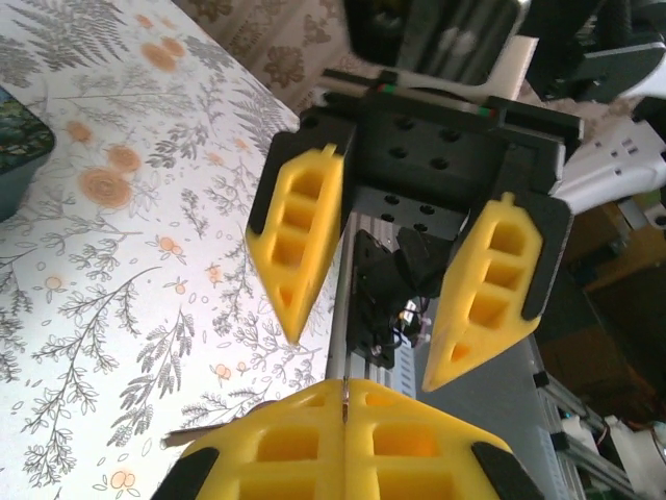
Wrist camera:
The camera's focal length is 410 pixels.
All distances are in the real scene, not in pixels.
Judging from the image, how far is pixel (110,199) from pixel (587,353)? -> about 380.4 cm
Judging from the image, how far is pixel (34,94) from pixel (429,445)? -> about 39.9 cm
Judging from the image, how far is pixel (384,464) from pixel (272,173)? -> about 10.1 cm
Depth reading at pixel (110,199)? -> about 32.7 cm
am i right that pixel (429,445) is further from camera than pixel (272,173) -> no
